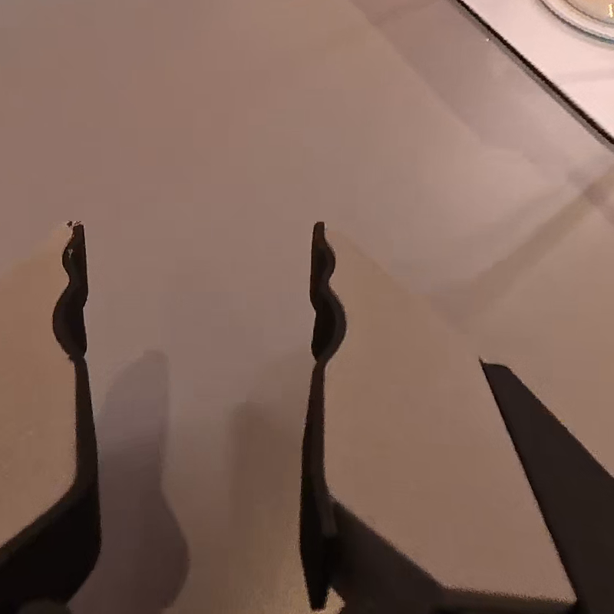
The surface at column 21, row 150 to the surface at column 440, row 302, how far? From the surface at column 21, row 150 to the surface at column 440, row 302 it is 187 millimeters.
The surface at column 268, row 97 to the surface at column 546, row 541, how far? From the surface at column 268, row 97 to the surface at column 546, row 541 it is 264 millimeters.
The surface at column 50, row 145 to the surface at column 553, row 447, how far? From the surface at column 50, row 145 to the surface at column 553, row 447 it is 237 millimeters.
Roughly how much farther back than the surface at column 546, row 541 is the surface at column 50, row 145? In this image, the surface at column 50, row 145 is behind the surface at column 546, row 541 by roughly 178 millimeters.
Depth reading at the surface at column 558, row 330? Measured from the camera, the surface at column 558, row 330 is 272 millimeters away.
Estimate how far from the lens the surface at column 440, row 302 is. The camera sees the surface at column 440, row 302 at a depth of 264 millimeters.
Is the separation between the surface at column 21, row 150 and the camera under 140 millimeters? nope
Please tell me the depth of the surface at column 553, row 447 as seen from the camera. The estimated depth of the surface at column 553, row 447 from the camera is 86 millimeters.
